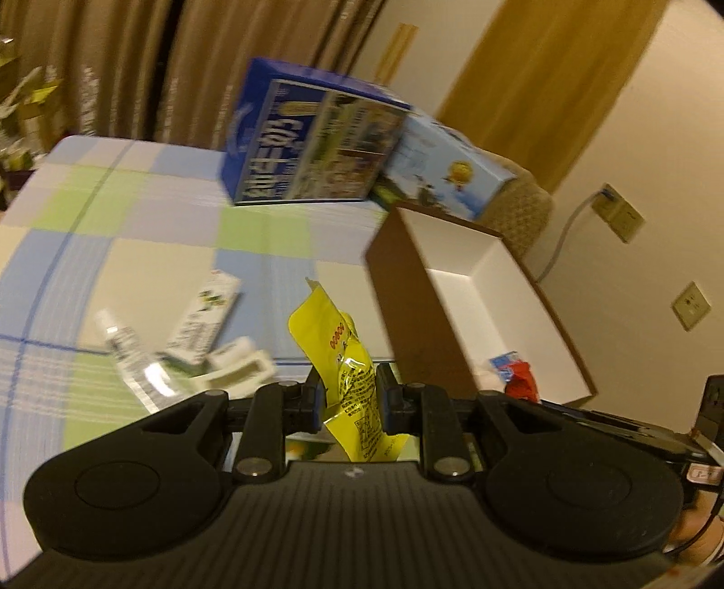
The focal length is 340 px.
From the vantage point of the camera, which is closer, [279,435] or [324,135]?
[279,435]

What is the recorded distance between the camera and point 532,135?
2.435 feet

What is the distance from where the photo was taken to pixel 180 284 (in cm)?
37.1

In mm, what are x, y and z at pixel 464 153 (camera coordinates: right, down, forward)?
(198, -243, 552)

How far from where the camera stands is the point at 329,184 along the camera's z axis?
0.591 meters

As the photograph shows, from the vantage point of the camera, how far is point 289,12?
3.388 feet

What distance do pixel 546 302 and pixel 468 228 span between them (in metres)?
0.185

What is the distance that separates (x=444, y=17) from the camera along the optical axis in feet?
2.151

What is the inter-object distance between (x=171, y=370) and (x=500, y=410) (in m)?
0.317

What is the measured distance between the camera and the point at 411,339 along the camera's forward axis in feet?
1.315

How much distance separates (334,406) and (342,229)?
48.1 cm

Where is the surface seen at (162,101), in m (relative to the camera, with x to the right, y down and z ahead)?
(-0.835, -0.815, 1.133)

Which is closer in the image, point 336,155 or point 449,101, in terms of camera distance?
point 336,155

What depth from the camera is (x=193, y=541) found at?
0.124 ft

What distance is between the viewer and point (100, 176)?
1.368 feet

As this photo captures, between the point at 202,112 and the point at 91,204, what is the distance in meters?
1.133

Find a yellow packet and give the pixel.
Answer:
[349,372]

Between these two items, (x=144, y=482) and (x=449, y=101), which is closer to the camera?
(x=144, y=482)
